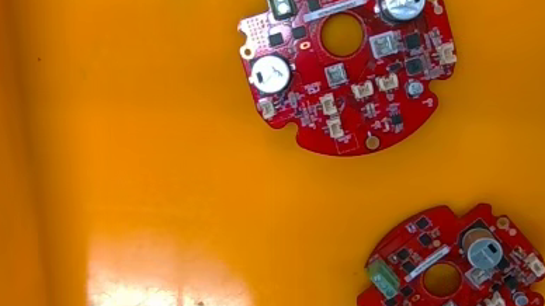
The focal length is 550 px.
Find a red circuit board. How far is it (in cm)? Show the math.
Position in the image: (386, 87)
Edge pixels: (247, 76), (449, 26)
Apparent span = sqrt((449 - 247)^2 + (76 - 26)^2) = 208 px
Real span: about 9.1 cm
Distance from the camera = focal length * real span / apparent span = 550 * 9.1 / 208 = 24.1 cm
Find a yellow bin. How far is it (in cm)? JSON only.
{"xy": [113, 180], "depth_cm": 27.9}
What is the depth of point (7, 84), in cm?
25.6
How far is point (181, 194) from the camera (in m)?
0.280
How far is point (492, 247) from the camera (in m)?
0.264
